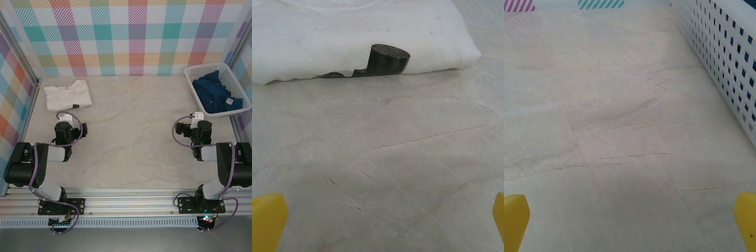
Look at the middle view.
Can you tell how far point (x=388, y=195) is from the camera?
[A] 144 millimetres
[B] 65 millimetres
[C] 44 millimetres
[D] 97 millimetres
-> [A] 144 millimetres
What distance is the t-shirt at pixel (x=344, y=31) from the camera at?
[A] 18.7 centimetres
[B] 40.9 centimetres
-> [A] 18.7 centimetres
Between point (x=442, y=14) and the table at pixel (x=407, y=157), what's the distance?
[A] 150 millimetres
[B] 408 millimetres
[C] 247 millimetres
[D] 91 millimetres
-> [A] 150 millimetres
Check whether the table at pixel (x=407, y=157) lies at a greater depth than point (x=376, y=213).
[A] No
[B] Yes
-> [B] Yes
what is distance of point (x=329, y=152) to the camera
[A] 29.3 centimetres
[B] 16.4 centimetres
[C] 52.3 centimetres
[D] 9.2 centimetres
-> [B] 16.4 centimetres
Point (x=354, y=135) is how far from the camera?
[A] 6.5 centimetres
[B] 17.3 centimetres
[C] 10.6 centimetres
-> [B] 17.3 centimetres
